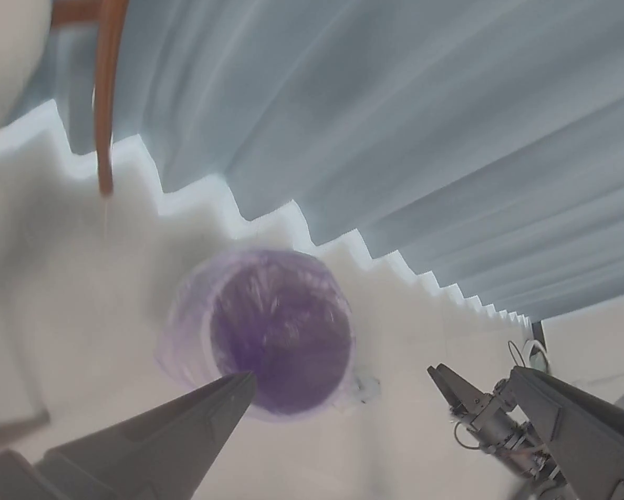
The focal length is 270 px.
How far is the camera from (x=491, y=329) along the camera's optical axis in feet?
4.065

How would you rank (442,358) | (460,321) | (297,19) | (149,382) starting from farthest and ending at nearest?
(460,321) > (442,358) > (149,382) > (297,19)

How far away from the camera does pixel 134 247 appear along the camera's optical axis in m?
0.496

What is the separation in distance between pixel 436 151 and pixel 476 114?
92 millimetres

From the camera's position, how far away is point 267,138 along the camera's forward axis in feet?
1.526

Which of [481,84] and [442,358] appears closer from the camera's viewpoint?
[481,84]

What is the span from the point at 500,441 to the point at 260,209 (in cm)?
57.9

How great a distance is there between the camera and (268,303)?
38.7cm

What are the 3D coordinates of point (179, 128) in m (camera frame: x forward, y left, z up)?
(0.392, 0.211, 0.181)

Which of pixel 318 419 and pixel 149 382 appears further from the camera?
pixel 318 419

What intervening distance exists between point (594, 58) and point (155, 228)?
31.47 inches

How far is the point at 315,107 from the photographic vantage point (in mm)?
370

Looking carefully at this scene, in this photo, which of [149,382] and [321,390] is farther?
[149,382]

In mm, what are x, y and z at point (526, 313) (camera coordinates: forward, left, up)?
(1386, -1360, -432)

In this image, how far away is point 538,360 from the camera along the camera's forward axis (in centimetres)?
138.2

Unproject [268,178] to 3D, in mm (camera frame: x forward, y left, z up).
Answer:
(505, 83, 131)

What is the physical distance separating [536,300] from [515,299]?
0.141 m

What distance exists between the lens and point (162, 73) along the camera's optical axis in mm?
386

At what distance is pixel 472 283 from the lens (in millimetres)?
995

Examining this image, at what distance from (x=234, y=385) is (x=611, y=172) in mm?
747

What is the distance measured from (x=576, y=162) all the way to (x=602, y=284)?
1212mm

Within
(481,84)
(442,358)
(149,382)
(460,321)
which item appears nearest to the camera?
(481,84)

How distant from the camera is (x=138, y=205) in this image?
1.712ft
